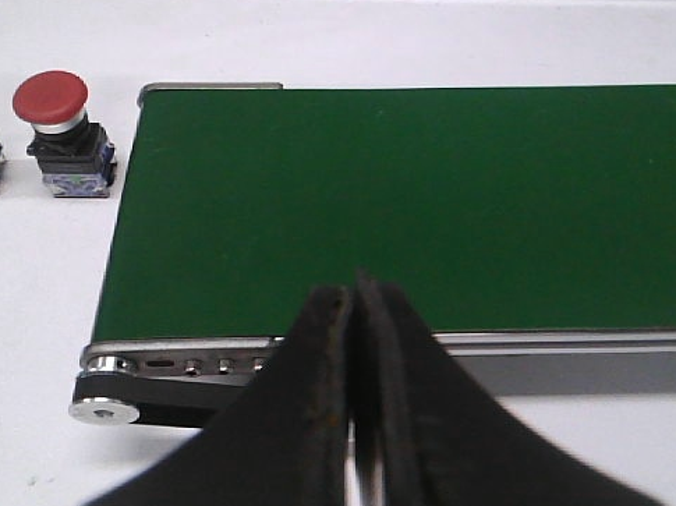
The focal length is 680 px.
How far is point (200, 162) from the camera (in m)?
0.350
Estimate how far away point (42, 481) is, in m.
0.316
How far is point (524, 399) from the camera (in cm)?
34.7
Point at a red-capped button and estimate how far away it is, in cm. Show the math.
Position in the image: (49, 98)
Opposite edges: (13, 98), (87, 98)
Apparent size = 87 − 13 = 74 px
Actual size ≈ 3.8 cm
Distance = focal length × actual size / apparent size = 680 × 3.8 / 74 = 34.9 cm
